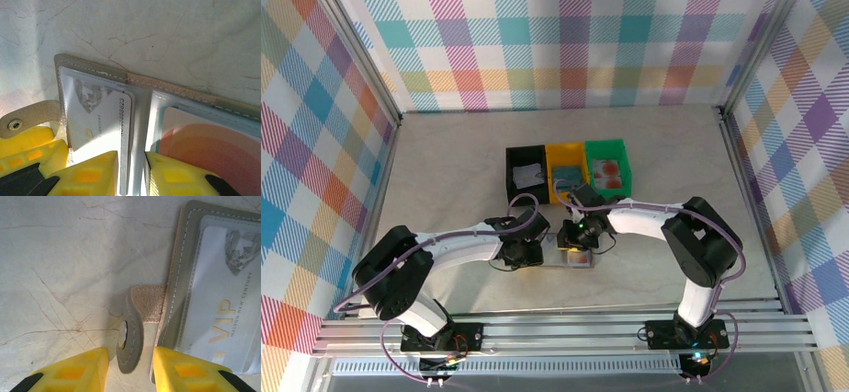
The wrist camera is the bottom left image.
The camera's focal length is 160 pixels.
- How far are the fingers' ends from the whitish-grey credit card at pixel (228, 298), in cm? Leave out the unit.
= 6.5
